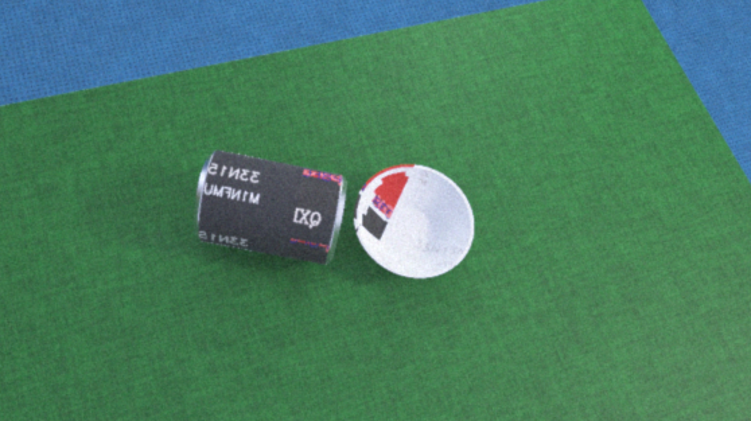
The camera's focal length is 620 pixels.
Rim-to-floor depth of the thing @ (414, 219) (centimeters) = 2.6
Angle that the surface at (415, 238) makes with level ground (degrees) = 0
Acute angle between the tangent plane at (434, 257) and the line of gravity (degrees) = 49
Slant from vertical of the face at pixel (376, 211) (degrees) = 50
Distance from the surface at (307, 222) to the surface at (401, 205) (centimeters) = 11.8
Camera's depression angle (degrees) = 64
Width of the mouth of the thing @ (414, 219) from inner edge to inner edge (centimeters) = 9.9
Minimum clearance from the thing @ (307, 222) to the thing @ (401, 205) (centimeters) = 1.1
